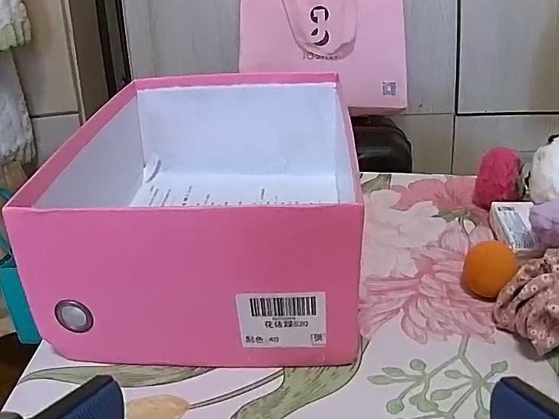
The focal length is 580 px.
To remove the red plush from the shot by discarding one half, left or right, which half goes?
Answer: Right
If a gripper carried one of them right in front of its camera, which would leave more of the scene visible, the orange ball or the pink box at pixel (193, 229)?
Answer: The orange ball
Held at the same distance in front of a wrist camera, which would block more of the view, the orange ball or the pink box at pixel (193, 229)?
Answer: The pink box
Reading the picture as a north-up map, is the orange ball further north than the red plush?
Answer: No
